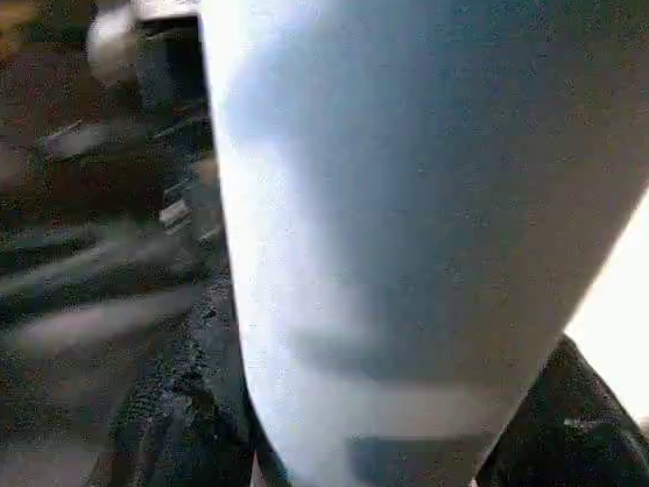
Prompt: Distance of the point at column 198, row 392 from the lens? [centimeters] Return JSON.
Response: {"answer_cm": 6.7}

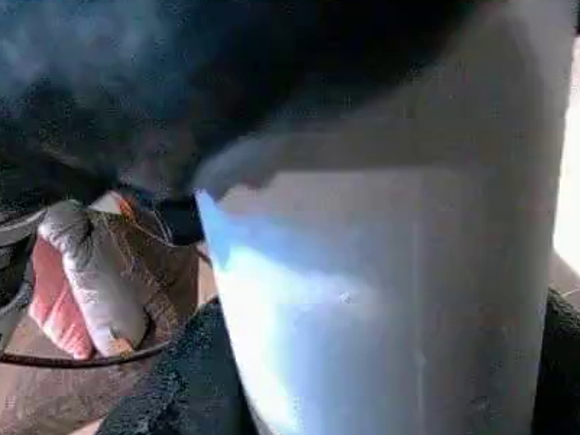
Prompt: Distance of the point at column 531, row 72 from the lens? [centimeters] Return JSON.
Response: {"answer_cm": 4.9}

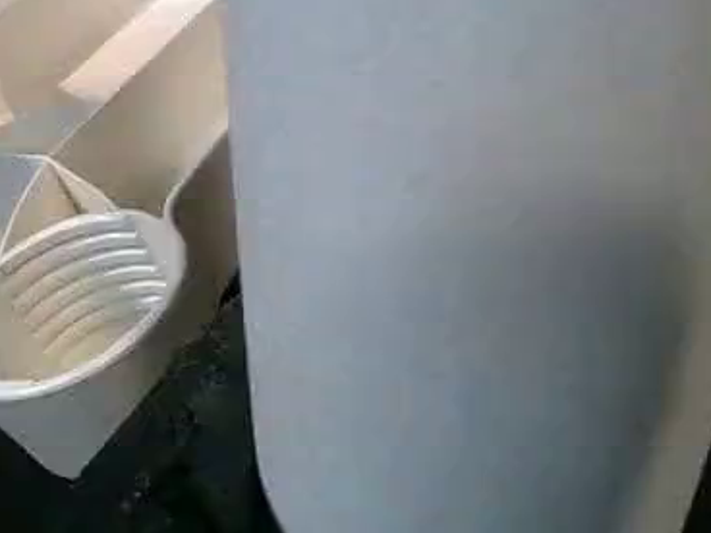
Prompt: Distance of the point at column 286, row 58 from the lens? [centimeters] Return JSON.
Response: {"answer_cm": 5.3}

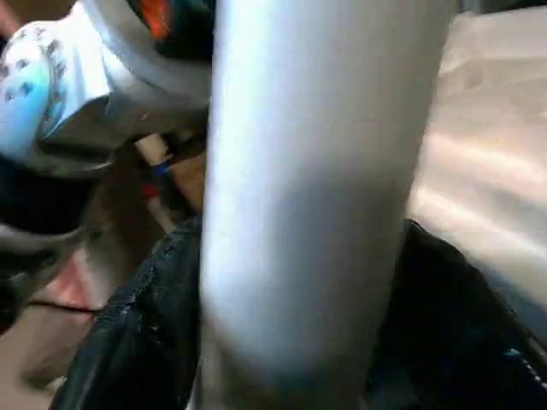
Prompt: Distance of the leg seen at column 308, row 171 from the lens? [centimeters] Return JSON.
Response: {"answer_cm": 5.8}

